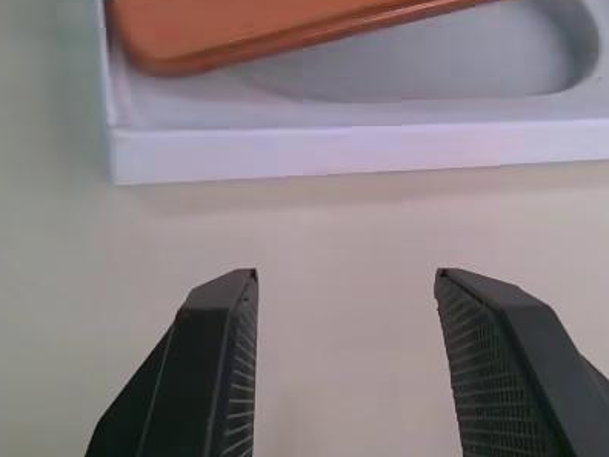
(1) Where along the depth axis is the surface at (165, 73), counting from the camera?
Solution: Approximately 14.2 cm.
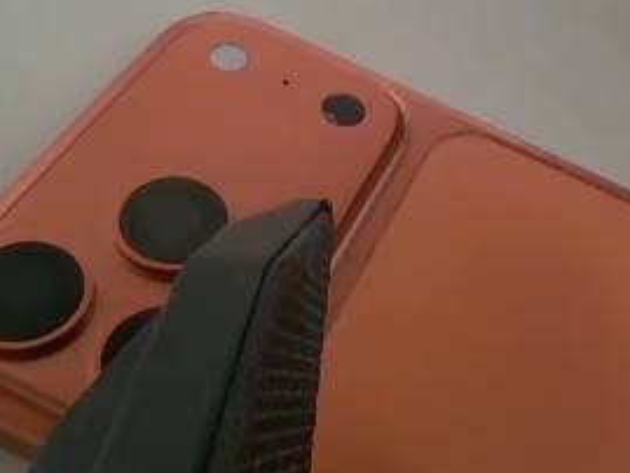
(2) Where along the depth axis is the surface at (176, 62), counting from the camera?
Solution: Approximately 15.1 cm.
